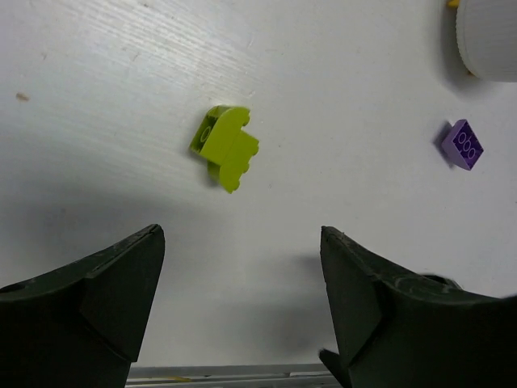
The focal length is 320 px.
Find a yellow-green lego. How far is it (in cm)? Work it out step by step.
Position in the image: (221, 141)
Edge pixels: (209, 174), (245, 107)
Size in pixels = sqrt((245 - 209)^2 + (174 - 107)^2) = 76 px
True size: about 6.1 cm
Distance from the camera = focal length * true size / size in pixels = 320 * 6.1 / 76 = 25.7 cm
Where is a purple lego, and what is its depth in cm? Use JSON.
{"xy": [462, 147], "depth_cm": 37.5}
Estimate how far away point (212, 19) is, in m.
0.237
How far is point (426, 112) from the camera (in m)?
0.362
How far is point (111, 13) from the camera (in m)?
0.209
